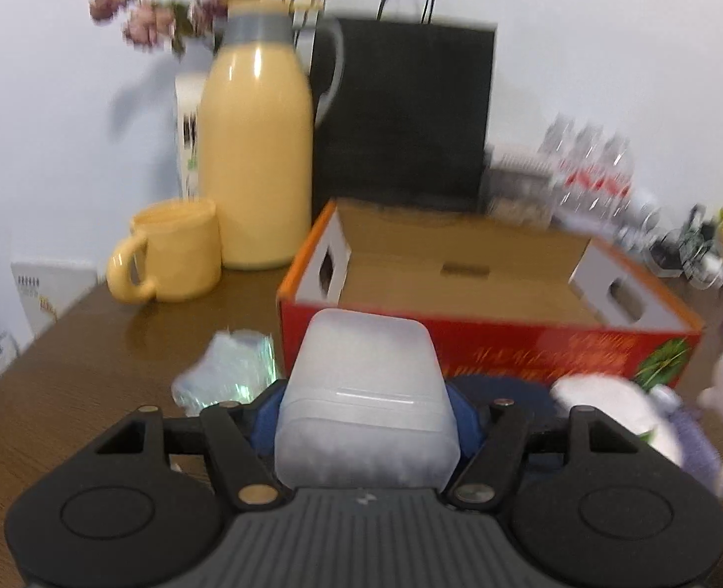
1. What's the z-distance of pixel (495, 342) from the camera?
21.0 cm
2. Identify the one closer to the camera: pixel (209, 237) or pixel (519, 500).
pixel (519, 500)
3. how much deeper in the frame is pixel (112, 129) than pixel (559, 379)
36.9 cm
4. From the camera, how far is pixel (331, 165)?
50.2 cm
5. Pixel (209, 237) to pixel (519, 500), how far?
35.3 cm
